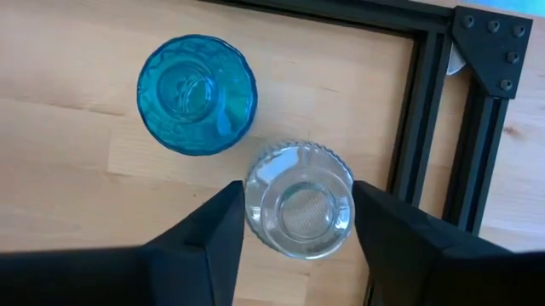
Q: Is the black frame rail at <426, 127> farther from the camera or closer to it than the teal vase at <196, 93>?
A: farther
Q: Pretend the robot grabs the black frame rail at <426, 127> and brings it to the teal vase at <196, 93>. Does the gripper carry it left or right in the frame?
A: left
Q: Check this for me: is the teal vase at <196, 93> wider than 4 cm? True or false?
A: true
